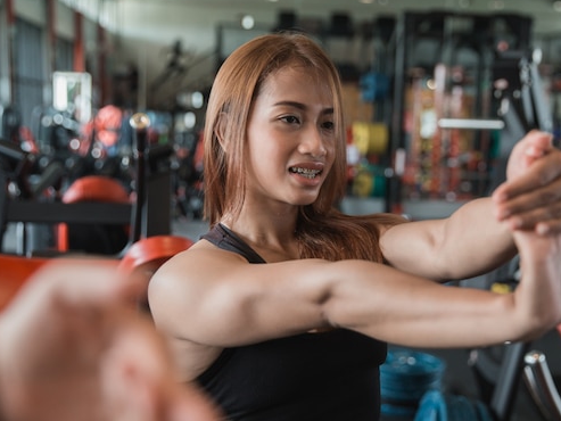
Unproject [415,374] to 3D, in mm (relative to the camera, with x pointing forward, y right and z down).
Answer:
(3622, 703, 853)

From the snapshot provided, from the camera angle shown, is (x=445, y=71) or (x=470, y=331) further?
(x=445, y=71)

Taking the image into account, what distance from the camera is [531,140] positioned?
2.51 feet

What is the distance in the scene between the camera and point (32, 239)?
4.52 metres

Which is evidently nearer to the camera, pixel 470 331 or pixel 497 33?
pixel 470 331

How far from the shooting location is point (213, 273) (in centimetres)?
102

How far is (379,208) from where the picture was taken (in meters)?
8.95

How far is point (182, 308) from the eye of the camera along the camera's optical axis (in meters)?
1.02

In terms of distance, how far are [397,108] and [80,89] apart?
4.90 metres

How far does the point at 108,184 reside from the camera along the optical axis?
3446 mm

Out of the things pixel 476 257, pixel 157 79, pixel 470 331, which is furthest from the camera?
pixel 157 79

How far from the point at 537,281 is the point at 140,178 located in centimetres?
214

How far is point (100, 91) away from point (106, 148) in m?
3.82

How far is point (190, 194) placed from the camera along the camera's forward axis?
6.67m

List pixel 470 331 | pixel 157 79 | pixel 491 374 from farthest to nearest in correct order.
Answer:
pixel 157 79 > pixel 491 374 > pixel 470 331

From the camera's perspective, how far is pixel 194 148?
706 centimetres

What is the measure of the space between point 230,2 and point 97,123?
264 cm

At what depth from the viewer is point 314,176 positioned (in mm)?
1217

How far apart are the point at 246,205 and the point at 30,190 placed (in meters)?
2.74

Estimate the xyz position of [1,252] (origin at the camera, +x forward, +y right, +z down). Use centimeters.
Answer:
(329, -129, 19)

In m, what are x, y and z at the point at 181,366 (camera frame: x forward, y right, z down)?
(1.09, -0.15, 0.24)

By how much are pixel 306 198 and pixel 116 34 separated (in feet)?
33.5

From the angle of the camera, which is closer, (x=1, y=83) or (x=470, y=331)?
(x=470, y=331)
